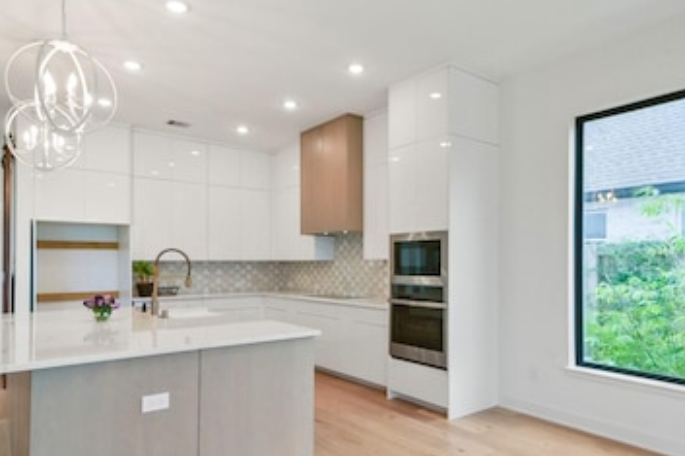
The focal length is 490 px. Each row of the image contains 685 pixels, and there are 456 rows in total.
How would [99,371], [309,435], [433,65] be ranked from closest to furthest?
1. [99,371]
2. [309,435]
3. [433,65]

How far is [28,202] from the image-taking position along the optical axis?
508 cm

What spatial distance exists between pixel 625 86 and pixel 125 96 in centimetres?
418

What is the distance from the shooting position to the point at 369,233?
5.03 meters

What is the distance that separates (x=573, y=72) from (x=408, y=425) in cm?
298

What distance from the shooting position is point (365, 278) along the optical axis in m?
5.57

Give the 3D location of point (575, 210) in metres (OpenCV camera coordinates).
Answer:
(1.83, -0.12, 3.67)

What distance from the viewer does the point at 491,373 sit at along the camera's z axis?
13.3ft

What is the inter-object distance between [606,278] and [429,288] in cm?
135

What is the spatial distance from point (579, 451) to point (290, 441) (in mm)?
1922

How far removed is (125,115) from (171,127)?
53 centimetres

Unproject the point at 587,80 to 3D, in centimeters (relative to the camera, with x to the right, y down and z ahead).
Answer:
(185, -109, 360)

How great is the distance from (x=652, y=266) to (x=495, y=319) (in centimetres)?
131

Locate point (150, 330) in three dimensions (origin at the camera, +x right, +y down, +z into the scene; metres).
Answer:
(-1.08, 0.61, 2.88)

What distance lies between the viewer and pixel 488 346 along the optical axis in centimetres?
404

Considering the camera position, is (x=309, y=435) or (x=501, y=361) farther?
(x=501, y=361)

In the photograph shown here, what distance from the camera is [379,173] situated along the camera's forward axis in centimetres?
497

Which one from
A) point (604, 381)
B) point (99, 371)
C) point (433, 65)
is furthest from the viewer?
point (433, 65)

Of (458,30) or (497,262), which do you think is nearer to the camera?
(458,30)

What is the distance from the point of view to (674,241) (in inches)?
123

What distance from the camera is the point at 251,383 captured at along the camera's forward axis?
8.64 ft

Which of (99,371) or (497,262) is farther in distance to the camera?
(497,262)

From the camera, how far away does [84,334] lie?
271 centimetres
